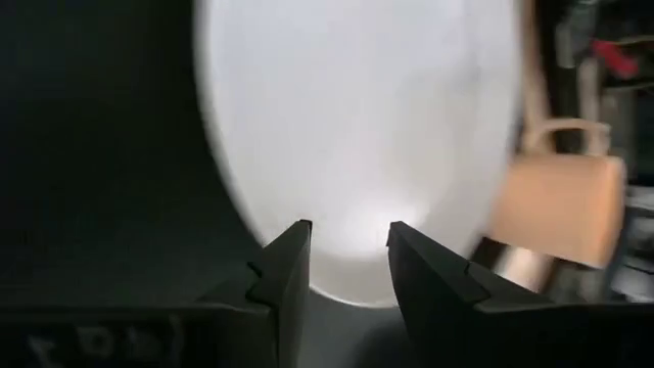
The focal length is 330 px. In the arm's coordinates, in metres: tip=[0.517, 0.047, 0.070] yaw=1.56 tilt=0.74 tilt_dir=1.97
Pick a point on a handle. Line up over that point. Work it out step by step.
Handle: at (596, 129)
Going straight down, the gripper lands at: (268, 214)
Error right in the picture ~ 0.274 m
Error up in the picture ~ 0.050 m
Picture right, in the arm's axes = (cos(yaw), sin(yaw)) = (cos(1.56), sin(1.56)) = (0.011, 1.000)
Picture up, in the arm's axes = (-sin(yaw), cos(yaw)) = (-1.000, 0.011)
Move = error right * picture right + error up * picture up = 0.274 * (0.011, 1.000) + 0.050 * (-1.000, 0.011) = (-0.047, 0.275) m
New position = tip + move = (0.517, 0.047) + (-0.047, 0.275) = (0.470, 0.322) m
Length of the move = sqrt((-0.047)**2 + 0.275**2) = 0.279 m
Lined up already (within 0.02 m)? 0.279 >= 0.02, so no
